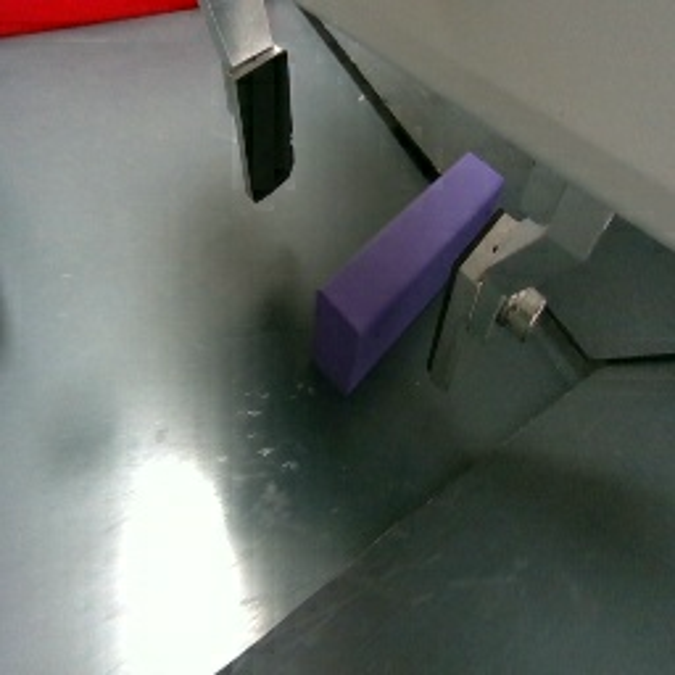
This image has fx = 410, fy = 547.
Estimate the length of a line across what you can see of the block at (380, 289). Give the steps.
Actual span ≈ 10.4 cm
Opposite edges: (316, 363), (488, 166)
Span in the image = √((488 - 316)² + (363 - 166)²) = 262 px
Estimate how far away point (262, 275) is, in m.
0.184
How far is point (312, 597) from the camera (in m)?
0.122
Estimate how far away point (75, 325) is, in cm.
16.1
